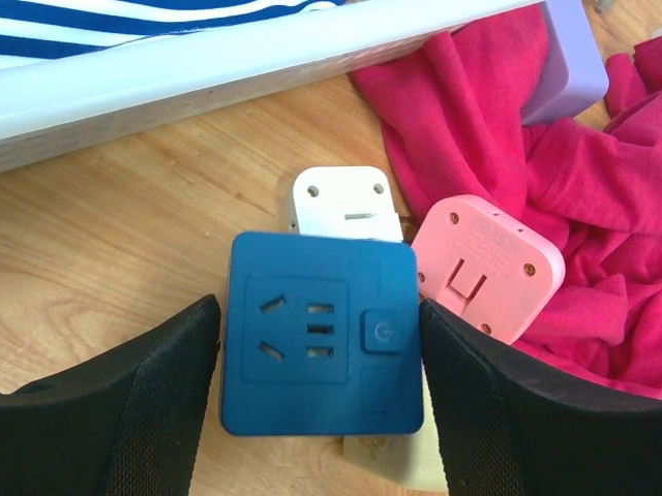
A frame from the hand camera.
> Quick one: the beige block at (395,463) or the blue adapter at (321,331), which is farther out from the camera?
The beige block.
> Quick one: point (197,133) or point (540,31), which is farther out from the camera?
Point (540,31).
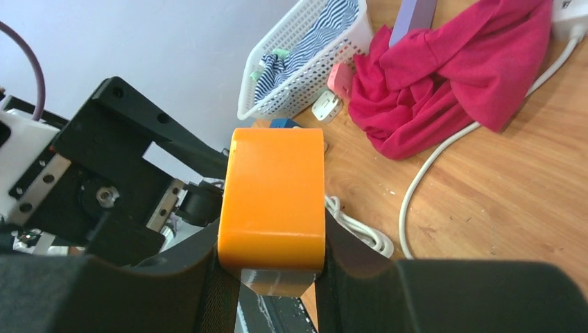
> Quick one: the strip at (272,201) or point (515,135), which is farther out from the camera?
Point (515,135).
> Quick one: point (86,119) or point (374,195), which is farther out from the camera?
Point (374,195).
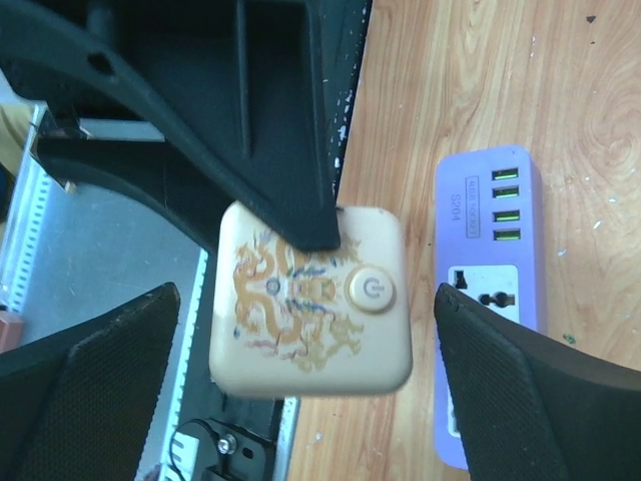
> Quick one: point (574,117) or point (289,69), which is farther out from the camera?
Point (574,117).
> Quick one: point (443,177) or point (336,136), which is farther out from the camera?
Point (336,136).
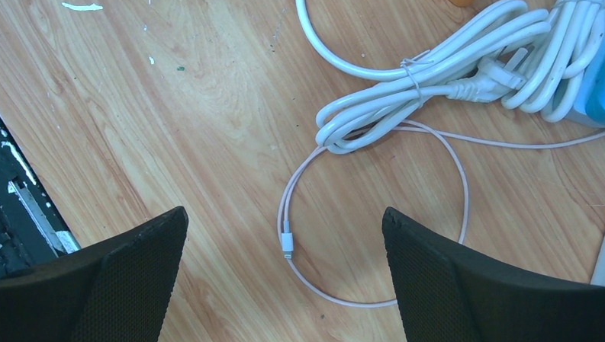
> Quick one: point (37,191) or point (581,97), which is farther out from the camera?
Point (37,191).
